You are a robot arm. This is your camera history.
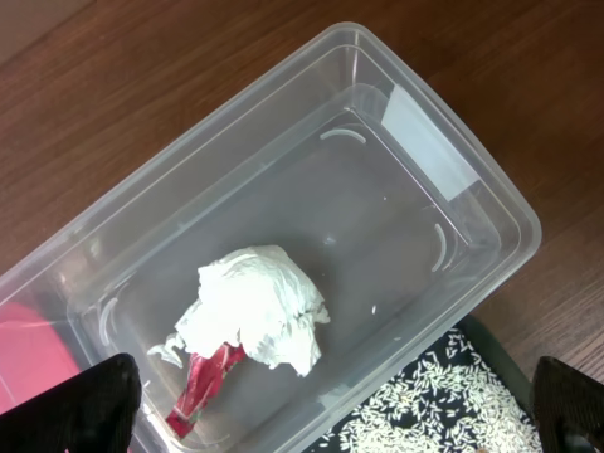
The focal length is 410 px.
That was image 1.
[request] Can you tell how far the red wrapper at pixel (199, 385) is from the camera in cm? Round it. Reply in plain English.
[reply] Roughly 31 centimeters from the viewpoint.
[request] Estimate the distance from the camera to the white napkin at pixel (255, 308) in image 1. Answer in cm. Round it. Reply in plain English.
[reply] That's 29 centimeters.
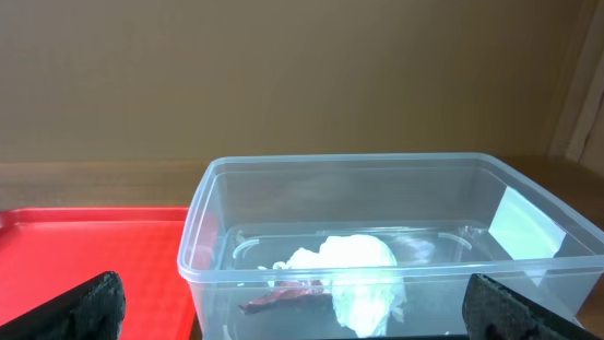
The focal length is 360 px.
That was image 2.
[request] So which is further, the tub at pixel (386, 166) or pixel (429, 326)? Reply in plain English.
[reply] That would be the tub at pixel (386, 166).
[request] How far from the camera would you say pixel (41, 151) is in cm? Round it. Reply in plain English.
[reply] Around 60 centimeters.
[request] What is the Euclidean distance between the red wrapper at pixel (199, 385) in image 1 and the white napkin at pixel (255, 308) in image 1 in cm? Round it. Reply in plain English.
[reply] My estimate is 8 centimeters.
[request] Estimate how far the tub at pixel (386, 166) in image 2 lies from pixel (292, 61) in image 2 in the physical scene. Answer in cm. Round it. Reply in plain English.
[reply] Roughly 26 centimeters.
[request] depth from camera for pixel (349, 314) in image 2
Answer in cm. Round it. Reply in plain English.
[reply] Approximately 31 centimeters.
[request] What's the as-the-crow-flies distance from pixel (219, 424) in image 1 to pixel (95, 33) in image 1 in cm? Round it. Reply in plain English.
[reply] That's roughly 37 centimeters.
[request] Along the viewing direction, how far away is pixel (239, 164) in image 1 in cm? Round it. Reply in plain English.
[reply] The depth is 34 centimeters.
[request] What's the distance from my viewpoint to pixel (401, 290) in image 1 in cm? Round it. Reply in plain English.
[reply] 32 centimeters.
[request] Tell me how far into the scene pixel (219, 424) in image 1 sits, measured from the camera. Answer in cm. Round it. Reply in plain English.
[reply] I'd estimate 32 centimeters.
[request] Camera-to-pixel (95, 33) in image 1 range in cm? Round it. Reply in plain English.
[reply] Pixel (95, 33) in image 1 sits about 39 centimeters away.
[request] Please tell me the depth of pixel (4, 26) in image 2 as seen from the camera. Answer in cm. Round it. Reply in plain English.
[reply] That's 51 centimeters.
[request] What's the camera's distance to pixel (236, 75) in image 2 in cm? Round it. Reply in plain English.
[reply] Roughly 57 centimeters from the viewpoint.
